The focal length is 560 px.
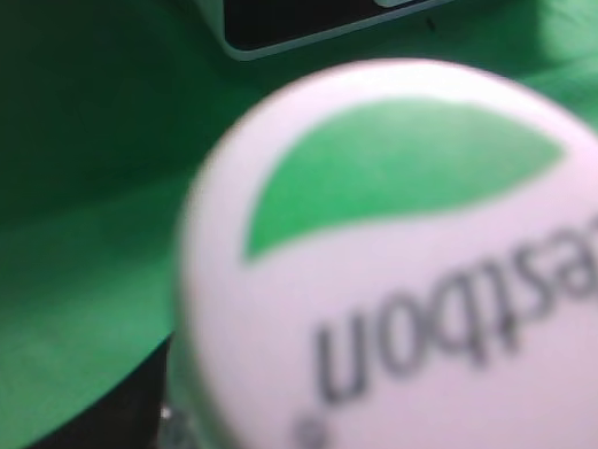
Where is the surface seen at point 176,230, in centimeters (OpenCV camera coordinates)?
(-8.9, 0.4, 41.2)

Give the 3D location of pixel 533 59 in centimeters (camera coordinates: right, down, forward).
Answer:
(22.2, -15.6, 52.4)

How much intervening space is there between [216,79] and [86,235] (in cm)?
16.9

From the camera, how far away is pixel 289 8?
0.462m

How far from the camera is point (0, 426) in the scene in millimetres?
349

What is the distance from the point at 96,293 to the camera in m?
0.389

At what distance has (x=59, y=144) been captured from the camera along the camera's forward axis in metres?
0.433

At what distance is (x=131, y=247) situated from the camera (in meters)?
0.405

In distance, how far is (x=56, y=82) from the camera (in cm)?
45.6

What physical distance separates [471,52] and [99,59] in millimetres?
335

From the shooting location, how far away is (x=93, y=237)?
40.5 cm

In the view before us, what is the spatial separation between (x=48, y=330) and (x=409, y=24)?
0.404 m

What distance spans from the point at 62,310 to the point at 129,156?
12.3 centimetres

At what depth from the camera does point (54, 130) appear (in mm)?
437

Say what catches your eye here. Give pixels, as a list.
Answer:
- water bottle (440,288)

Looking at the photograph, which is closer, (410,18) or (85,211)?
(85,211)

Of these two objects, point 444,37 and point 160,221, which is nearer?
point 160,221

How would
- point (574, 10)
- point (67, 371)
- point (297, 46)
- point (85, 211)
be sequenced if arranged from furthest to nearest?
1. point (574, 10)
2. point (297, 46)
3. point (85, 211)
4. point (67, 371)
